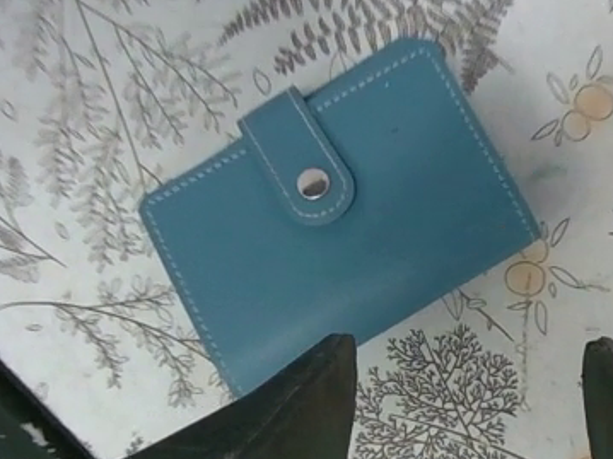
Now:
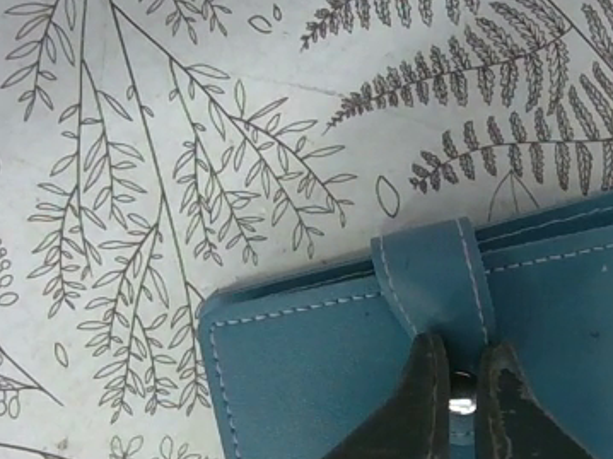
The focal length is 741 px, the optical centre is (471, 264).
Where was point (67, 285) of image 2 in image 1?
[63, 183]
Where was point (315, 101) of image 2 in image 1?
[207, 32]
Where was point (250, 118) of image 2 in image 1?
[168, 51]
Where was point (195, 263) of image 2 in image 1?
[144, 151]
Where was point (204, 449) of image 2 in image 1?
[162, 280]
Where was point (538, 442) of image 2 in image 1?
on the gripper
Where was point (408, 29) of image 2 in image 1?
out of view
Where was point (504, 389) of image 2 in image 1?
on the gripper
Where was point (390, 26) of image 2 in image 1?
out of view
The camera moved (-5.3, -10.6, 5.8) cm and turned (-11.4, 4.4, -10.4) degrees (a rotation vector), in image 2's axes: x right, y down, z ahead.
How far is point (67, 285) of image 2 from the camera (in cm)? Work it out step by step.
Match in image 1: (63, 183)
Lens distortion: small
Corrected for the turn = (63, 183) rotated by (11.4, -4.4, 10.4) degrees = (-2, -66)
Parallax in y = -66 − 285 = -351 px
Pixels from centre = -66 − 264 = -330 px
Depth = (focal length × move down − pixels from centre × move ahead) / parallax = (741 × (-10.6) − (-330) × 5.8) / (-351) = (-7854.6 − (-1914)) / (-351) = -5940.6 / (-351) = 16.9 cm
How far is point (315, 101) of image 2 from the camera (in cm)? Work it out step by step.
Match in image 1: (207, 32)
Lens distortion: small
Corrected for the turn = (207, 32) rotated by (11.4, -4.4, 10.4) degrees = (179, -210)
Parallax in y = -210 − 101 = -311 px
Pixels from centre = -210 − 264 = -474 px
Depth = (focal length × move down − pixels from centre × move ahead) / parallax = (741 × (-10.6) − (-474) × 5.8) / (-311) = (-7854.6 − (-2749.2)) / (-311) = -5105.4 / (-311) = 16.4 cm
